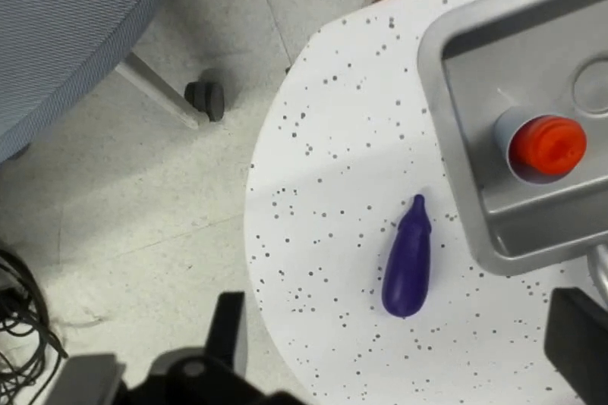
The object referred to as the eggplant at (407,268) is roughly 80 mm long.
A gripper closing on the eggplant at (407,268) needs an opening of about 28 mm.
The distance between the lens and the eggplant at (407,268) is 378 mm.
